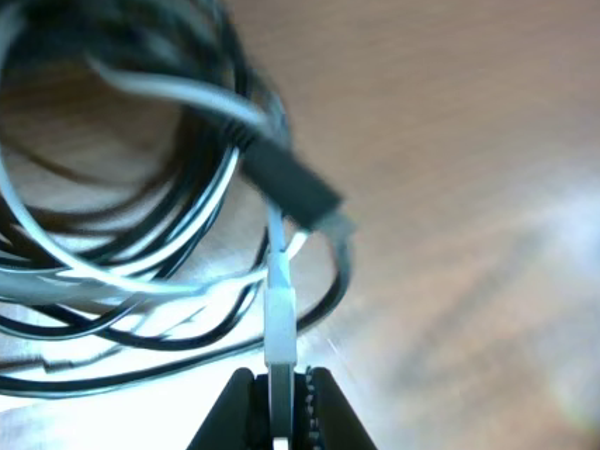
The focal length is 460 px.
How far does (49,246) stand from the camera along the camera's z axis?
0.437 ft

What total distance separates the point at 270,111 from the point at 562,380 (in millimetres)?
254

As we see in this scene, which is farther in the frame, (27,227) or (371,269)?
(371,269)

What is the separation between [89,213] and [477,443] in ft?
0.815

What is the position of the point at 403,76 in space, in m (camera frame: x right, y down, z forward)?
(0.042, -0.060, 0.186)

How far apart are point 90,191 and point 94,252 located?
0.066 ft

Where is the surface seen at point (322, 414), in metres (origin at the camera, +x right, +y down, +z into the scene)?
(0.004, 0.030, 0.072)

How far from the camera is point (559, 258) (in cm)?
25.5

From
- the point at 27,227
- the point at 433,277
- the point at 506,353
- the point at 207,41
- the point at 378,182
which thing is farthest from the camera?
the point at 506,353

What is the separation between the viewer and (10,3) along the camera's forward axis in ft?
0.412

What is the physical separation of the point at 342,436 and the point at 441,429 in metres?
0.216

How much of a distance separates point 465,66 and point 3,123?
0.576ft

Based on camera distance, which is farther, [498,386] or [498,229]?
[498,386]

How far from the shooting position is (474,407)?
0.257 metres

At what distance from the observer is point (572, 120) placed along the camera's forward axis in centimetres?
23.2

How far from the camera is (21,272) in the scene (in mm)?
138

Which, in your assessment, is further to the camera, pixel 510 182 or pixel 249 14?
pixel 510 182

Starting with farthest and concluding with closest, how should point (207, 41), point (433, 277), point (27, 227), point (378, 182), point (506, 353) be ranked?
point (506, 353), point (433, 277), point (378, 182), point (207, 41), point (27, 227)

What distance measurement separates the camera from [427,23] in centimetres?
18.4

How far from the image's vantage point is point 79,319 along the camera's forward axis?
0.503ft

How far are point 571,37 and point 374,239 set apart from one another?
5.30 inches

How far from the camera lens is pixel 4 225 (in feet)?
0.454

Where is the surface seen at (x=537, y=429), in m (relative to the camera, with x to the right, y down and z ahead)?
(0.150, 0.129, 0.289)
